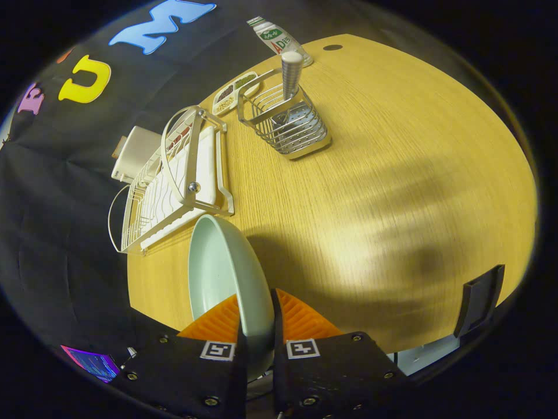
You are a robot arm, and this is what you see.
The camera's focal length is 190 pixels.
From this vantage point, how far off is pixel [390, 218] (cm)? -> 16.5
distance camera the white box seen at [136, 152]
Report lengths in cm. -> 46.2
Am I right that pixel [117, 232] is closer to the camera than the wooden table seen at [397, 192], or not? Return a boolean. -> false
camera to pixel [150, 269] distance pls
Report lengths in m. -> 0.410
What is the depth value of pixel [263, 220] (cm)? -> 24.8
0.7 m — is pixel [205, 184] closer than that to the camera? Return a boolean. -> true
